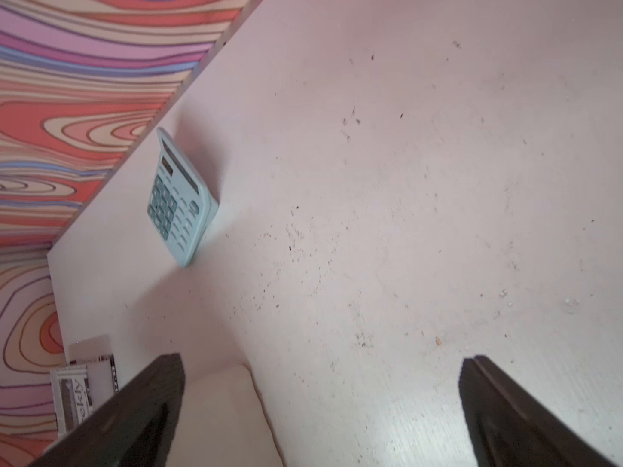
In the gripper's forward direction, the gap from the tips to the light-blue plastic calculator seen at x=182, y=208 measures 279 mm.
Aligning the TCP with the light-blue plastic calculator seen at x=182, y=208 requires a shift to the left.
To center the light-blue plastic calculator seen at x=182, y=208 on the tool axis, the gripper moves 195 mm to the left and 83 mm down.
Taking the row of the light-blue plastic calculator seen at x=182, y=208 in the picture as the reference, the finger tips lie below it.
